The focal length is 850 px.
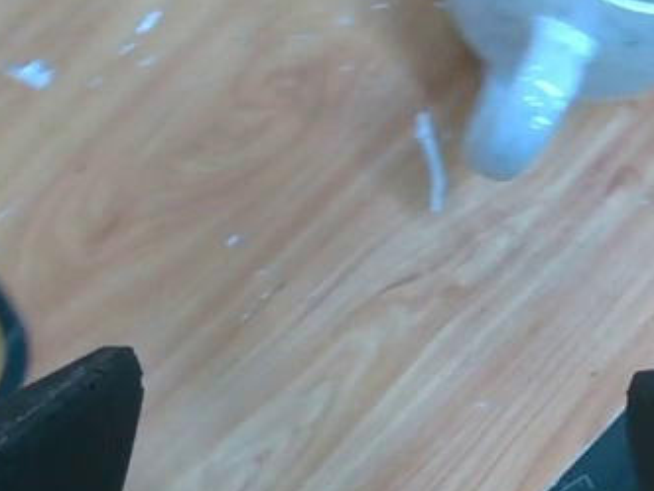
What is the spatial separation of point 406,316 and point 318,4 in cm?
11.1

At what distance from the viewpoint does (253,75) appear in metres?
0.295

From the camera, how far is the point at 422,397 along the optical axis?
29.2 cm

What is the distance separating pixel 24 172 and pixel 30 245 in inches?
0.96

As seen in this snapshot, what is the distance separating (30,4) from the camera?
29.4cm

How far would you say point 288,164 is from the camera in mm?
294

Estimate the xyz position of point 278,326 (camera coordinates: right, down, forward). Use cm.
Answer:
(-1.6, 2.8, 29.1)

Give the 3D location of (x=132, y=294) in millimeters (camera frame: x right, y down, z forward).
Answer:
(-65, 17, 291)

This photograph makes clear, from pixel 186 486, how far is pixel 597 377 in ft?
0.484

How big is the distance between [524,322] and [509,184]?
0.049 metres

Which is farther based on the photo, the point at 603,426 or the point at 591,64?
the point at 603,426

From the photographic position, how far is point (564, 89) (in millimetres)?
220

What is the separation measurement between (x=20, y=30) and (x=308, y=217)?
4.51 inches

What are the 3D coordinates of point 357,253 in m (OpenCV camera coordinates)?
(0.011, 0.003, 0.293)

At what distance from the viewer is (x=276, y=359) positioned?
0.954 ft

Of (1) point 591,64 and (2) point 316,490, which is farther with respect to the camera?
(2) point 316,490

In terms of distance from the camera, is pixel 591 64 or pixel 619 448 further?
pixel 619 448

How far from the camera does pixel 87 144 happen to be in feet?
0.959

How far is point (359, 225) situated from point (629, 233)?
0.315 ft

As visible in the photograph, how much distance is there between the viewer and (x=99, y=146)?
292 mm

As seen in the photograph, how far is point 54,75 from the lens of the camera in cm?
29.3
